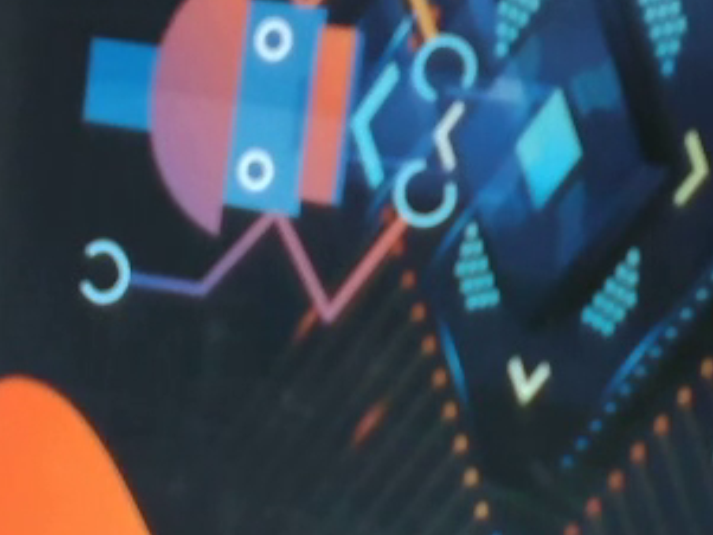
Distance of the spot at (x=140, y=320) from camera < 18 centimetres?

yes

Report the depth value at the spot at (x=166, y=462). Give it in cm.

13.4

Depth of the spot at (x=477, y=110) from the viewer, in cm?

12.1

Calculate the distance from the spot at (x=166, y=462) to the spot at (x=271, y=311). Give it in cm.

1.8

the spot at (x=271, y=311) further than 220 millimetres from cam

no

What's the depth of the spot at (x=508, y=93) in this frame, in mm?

120

